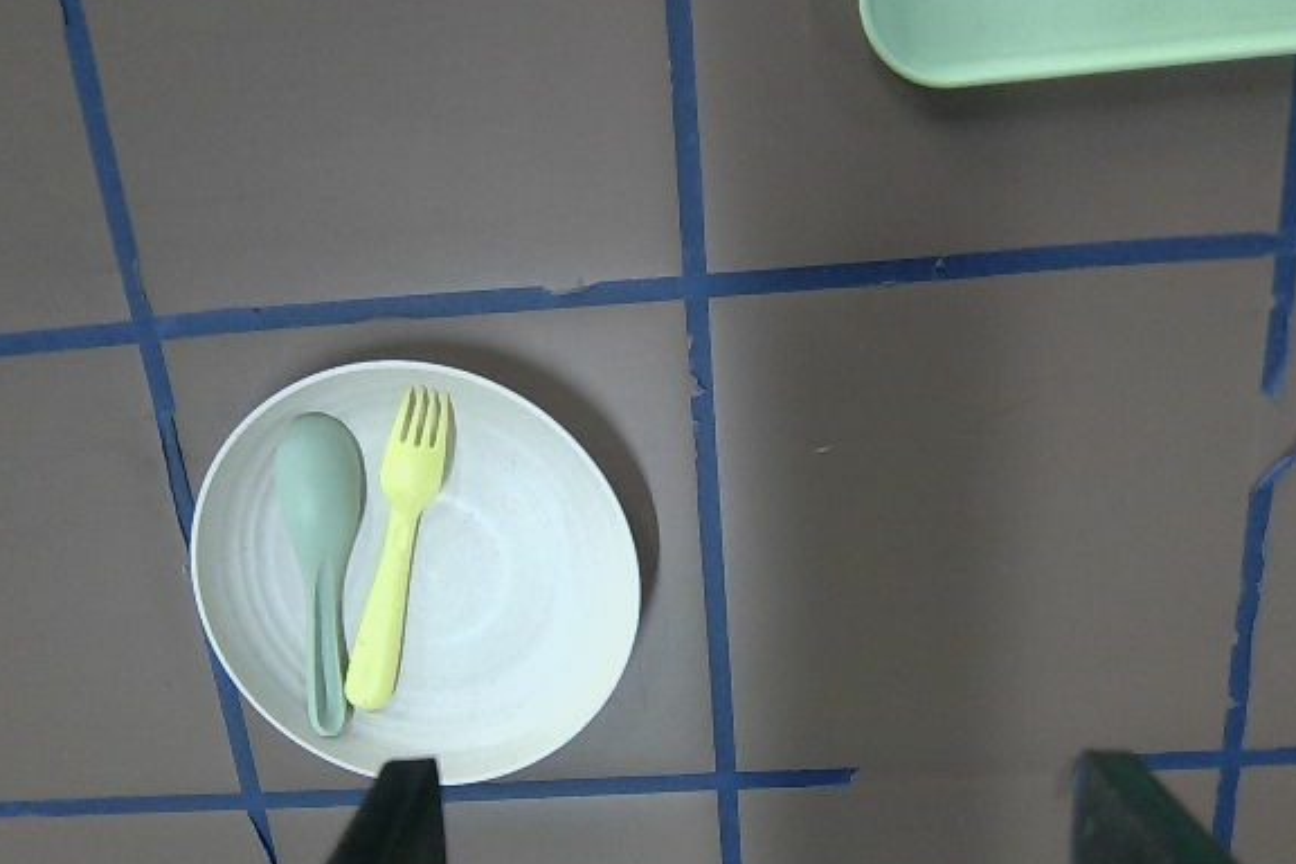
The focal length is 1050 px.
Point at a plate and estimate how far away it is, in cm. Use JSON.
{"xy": [516, 597], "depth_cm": 48.5}
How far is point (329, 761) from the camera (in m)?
0.520
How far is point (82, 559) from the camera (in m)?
0.490
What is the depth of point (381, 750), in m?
0.498
